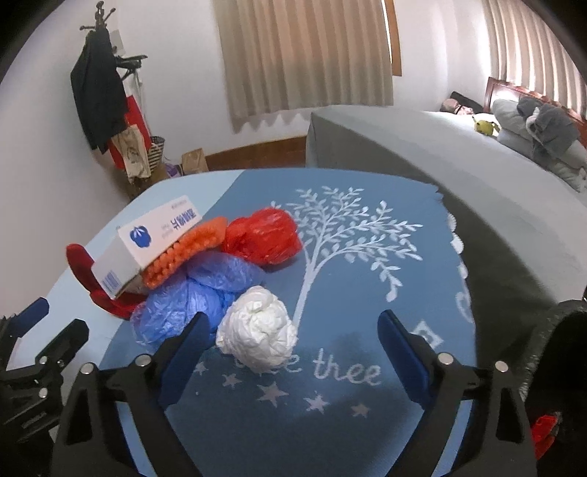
What's the distance from my viewpoint to the surface at <435, 124> in m?
=> 0.915 metres
Quick one: the surface at <141, 210> nearer the lens than the surface at <383, 217>?
=> no
what is distance of the surface at <218, 96> to the camera
Report lengths in m.
=> 1.560 metres
